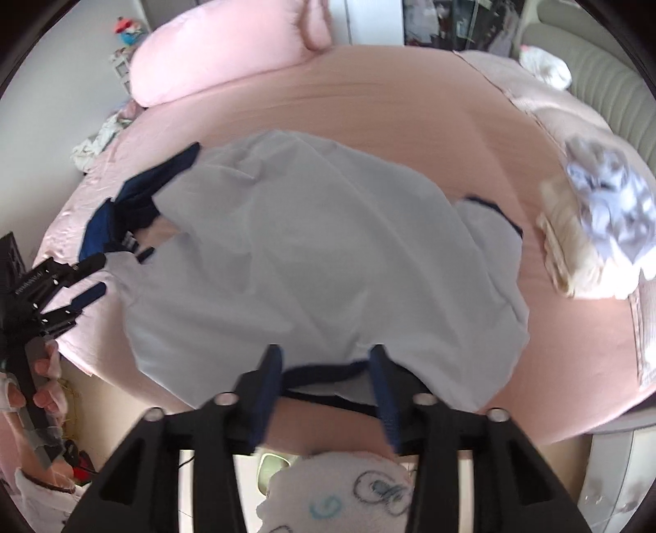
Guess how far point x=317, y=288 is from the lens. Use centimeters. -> 18.4 cm
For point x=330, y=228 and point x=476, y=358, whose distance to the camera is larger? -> point x=330, y=228
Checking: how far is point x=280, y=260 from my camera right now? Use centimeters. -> 19.2 cm
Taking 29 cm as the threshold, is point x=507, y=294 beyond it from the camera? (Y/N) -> N
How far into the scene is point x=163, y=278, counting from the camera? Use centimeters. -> 20.1 cm
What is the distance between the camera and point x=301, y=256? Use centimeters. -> 19.0 cm
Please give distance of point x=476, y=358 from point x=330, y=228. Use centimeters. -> 14.9 cm
